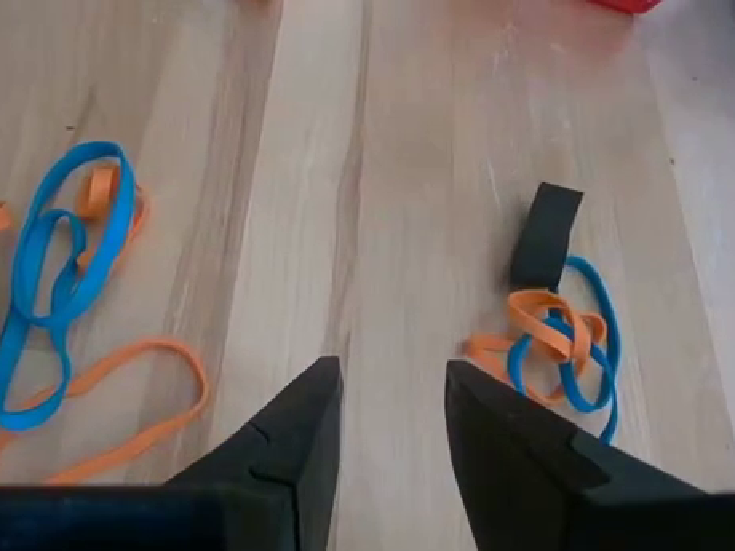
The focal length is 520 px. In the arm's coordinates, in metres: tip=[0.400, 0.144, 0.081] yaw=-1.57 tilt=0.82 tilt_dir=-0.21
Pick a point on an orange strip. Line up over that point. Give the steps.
Orange strip: pixel (136, 446)
Where the gripper would land: (323, 441)
Gap right in the image ≈ -0.063 m
Gap up in the image ≈ -0.005 m
Image right, in the arm's axes = (cos(yaw), sin(yaw)) = (cos(-1.57), sin(-1.57)) = (0.001, -1.000)
Image up, in the arm's axes = (-sin(yaw), cos(yaw)) = (1.000, 0.001)
Move = gap right · image right + gap up · image up = -0.063 · (0.001, -1.000) + (-0.005) · (1.000, 0.001) = (-0.005, 0.063) m
New position = tip + move = (0.400, 0.144) + (-0.005, 0.063) = (0.395, 0.207) m
Distance to move = √((-0.005)² + 0.063²) = 0.063 m
Lined up to begin with (within 0.02 m)? 0.063 ≥ 0.02, so no
